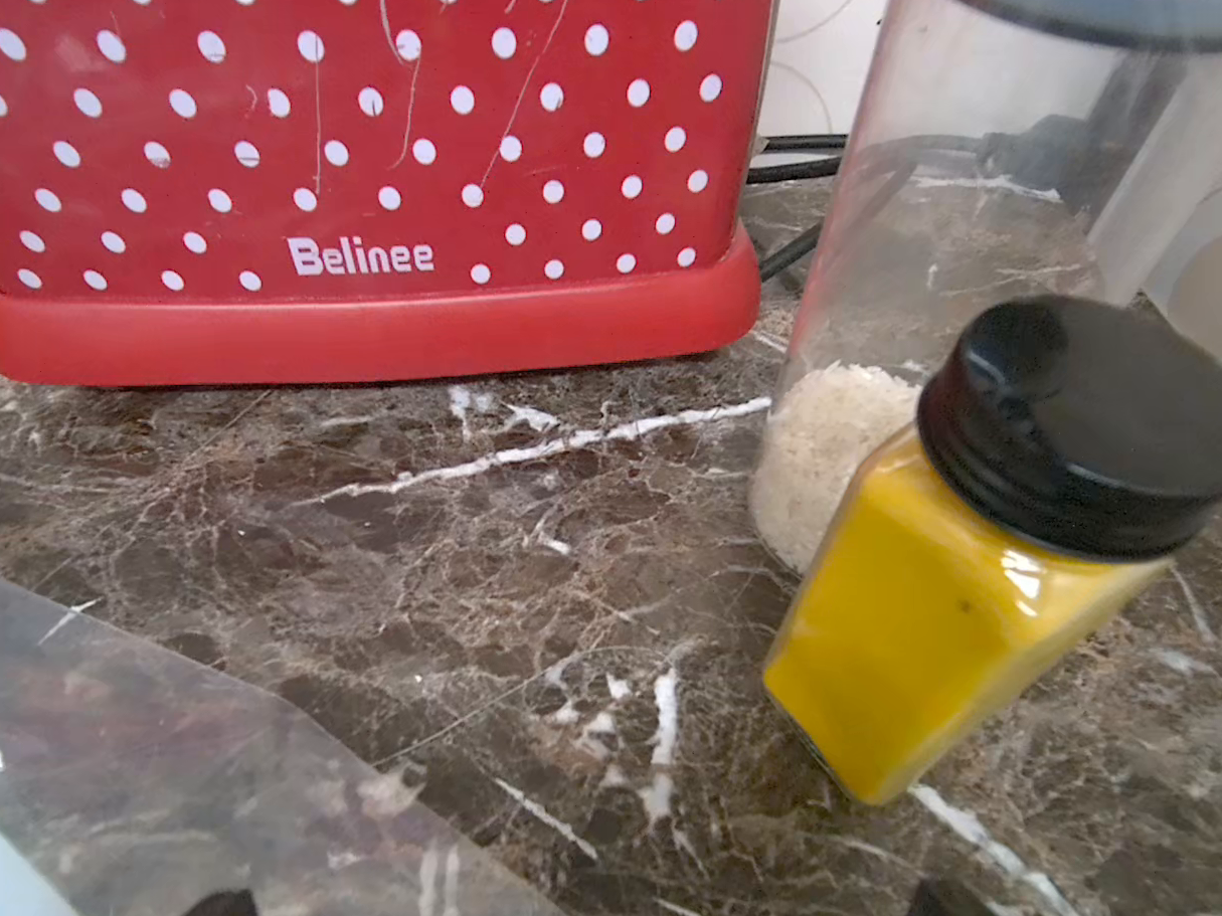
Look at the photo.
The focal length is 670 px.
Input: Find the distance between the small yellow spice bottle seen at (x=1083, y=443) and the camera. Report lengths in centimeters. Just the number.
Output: 9.4
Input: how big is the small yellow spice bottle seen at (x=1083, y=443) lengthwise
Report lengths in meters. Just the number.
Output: 0.104
